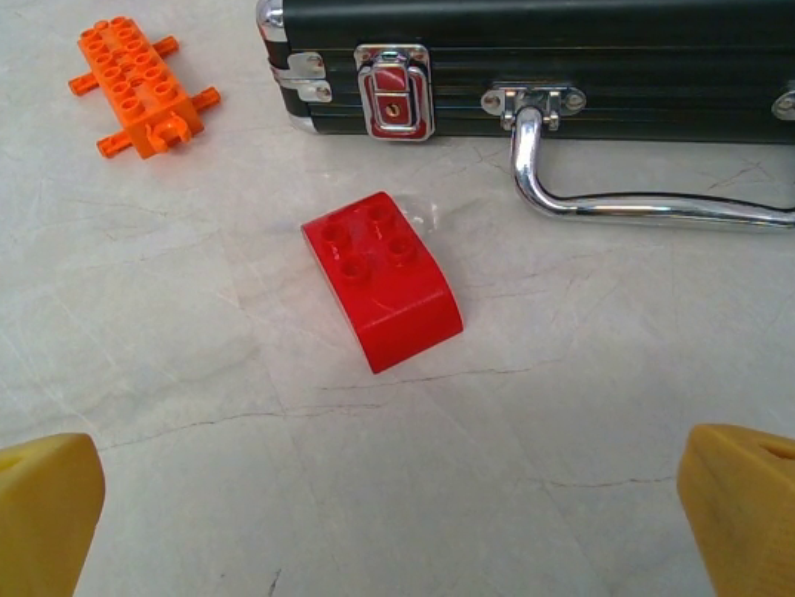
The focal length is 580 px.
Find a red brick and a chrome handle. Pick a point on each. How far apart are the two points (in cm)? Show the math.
Red brick: pixel (382, 280), depth ≈ 17.9 cm
Chrome handle: pixel (675, 205), depth ≈ 19.1 cm
Offset in the image plane ≈ 10.0 cm
Depth offset = 19.1 − 17.9 = 1.2 cm
Distance = √(offset in the image plane² + depth offset²) = √(10.0² + 1.2²) = 10.1 cm
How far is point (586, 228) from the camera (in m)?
0.202
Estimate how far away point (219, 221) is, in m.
0.232
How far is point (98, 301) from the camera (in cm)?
21.6
